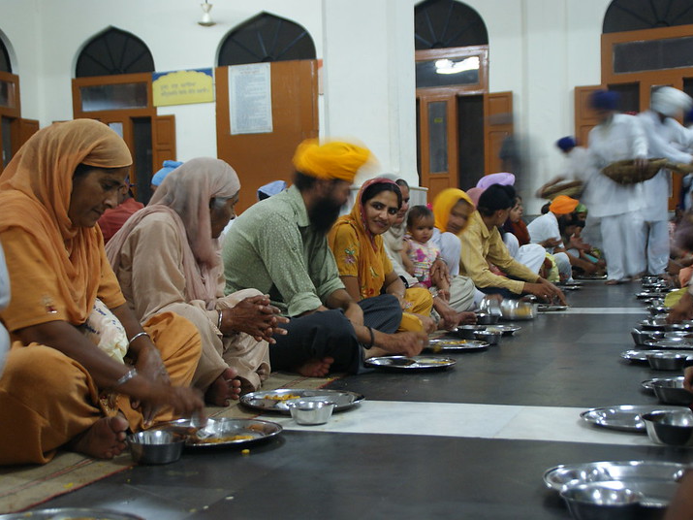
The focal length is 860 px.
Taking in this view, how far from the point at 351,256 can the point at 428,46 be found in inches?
273

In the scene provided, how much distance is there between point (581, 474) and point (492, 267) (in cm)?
430

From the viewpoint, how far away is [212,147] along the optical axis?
1050 cm

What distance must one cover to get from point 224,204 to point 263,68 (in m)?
7.39

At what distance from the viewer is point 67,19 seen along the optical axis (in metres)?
10.8

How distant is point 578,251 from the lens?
9.81 meters

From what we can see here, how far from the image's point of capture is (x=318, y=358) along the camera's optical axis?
11.0ft

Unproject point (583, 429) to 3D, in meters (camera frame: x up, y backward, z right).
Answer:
(-0.46, -2.35, 0.65)

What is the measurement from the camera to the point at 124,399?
2339 millimetres

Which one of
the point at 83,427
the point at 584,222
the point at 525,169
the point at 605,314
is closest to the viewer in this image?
the point at 83,427

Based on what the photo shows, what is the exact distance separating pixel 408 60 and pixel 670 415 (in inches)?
182

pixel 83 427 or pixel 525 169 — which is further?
pixel 525 169

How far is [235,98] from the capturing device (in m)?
10.3

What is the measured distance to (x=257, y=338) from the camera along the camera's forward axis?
2918mm

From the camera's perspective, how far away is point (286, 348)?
132 inches

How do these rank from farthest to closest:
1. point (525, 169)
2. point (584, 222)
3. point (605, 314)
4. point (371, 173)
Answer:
point (584, 222), point (525, 169), point (605, 314), point (371, 173)

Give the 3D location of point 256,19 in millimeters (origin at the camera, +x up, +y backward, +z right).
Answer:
(2868, -10227, -1078)

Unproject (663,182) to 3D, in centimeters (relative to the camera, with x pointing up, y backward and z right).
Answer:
(69, -764, 282)

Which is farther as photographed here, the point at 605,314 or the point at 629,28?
the point at 629,28

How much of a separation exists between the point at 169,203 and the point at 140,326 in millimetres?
623

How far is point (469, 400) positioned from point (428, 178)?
25.6 feet

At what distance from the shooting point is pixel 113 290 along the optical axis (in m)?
2.50

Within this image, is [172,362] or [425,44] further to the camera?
[425,44]
